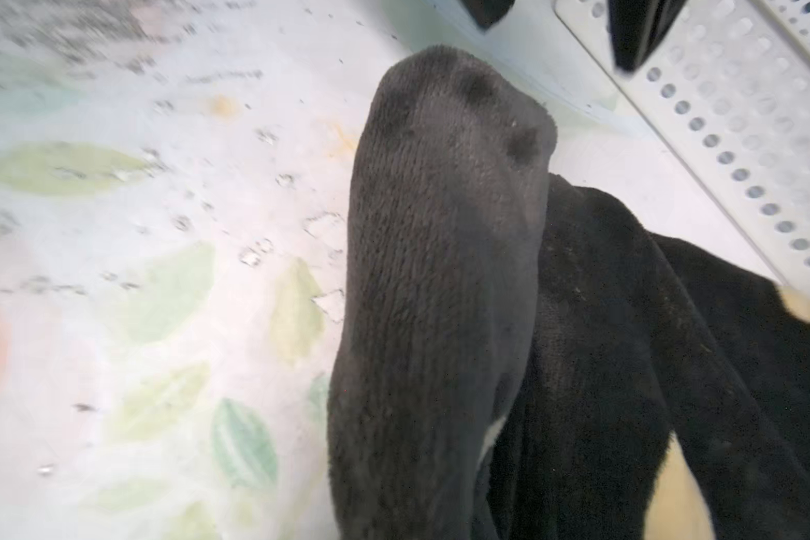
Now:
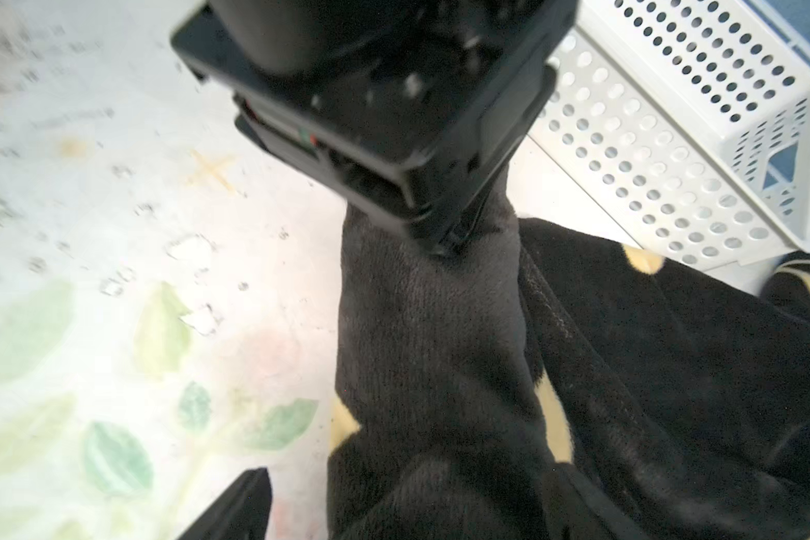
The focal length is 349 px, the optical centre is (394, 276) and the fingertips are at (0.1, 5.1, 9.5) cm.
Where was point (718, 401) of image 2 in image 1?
out of view
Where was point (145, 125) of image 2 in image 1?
[291, 91]
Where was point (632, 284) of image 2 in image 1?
[788, 332]
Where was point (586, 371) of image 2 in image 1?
[749, 429]
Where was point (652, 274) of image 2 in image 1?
out of view
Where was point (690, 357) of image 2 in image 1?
out of view
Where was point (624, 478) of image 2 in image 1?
out of view
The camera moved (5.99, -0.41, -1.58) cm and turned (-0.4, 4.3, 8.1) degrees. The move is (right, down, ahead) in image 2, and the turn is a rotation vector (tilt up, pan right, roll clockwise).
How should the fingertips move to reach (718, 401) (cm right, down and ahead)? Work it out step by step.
Match in image 1: out of view, so can't triangulate
Estimated depth ~ 23.7 cm
Right of the camera ~ 22.1 cm
Down from the camera ~ 7.9 cm
Offset = (right, down, depth) - fingertips = (22.1, 7.9, 23.7) - (0.1, 5.1, 9.5) = (22.0, 2.8, 14.2) cm
Between the fingers? no
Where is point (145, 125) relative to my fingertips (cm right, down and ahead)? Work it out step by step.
Match in image 1: (291, 91)
Lens distortion: small
With the camera's turn undone = (291, 91) rotated by (0.4, -4.3, -8.1) degrees = (235, 101)
Shift in x = 235 - 145 = 90 px
Pixels from centre = 235 - 394 = -159 px
Depth = (focal length * move right - pixels from centre * move ahead) / shift = (349 * 5.99 - (-159) * (-1.58)) / 90 = (2090.51 - 251.22) / 90 = 1839.29 / 90 = 20.4 cm
Right of the camera ~ -14.6 cm
Down from the camera ~ -8.3 cm
Offset = (right, down, depth) - fingertips = (-14.6, -8.3, 20.4) - (0.1, 5.1, 9.5) = (-14.7, -13.4, 10.9) cm
Between the fingers? no
